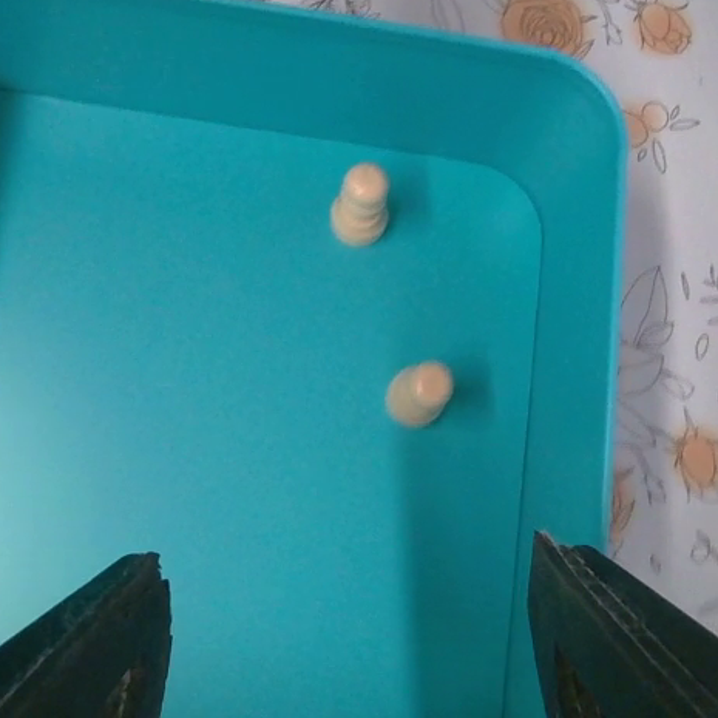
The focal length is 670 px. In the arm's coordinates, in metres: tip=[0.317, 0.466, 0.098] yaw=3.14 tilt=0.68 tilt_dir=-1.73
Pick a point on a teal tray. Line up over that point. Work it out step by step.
Teal tray: at (54, 343)
Where the gripper would land: (331, 551)
Gap right in the image ≈ -0.076 m
Gap up in the image ≈ 0.055 m
Image right, in the arm's axes = (cos(yaw), sin(yaw)) = (cos(3.14), sin(3.14)) = (-1.000, 0.002)
Image up, in the arm's axes = (-sin(yaw), cos(yaw)) = (-0.002, -1.000)
Move = gap right × image right + gap up × image up = -0.076 × (-1.000, 0.002) + 0.055 × (-0.002, -1.000) = (0.076, -0.055) m
New position = tip + move = (0.317, 0.466) + (0.076, -0.055) = (0.393, 0.411) m
Distance to move = √(0.076² + (-0.055)²) = 0.094 m
Lined up before moving (within 0.02 m)? 0.094 ≥ 0.02, so no
